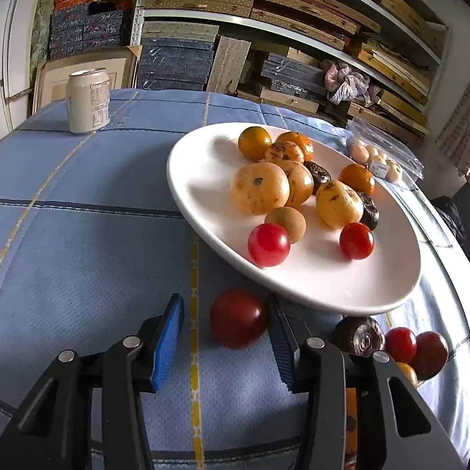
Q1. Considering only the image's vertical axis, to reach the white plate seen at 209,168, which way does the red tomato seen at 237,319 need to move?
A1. up

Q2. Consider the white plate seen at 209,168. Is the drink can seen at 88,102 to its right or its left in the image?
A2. left

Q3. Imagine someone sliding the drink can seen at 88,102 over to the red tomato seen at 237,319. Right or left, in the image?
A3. right

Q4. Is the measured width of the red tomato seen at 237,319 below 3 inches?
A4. yes

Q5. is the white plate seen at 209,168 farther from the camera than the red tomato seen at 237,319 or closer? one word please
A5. farther

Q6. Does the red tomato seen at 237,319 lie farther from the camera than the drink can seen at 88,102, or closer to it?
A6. closer

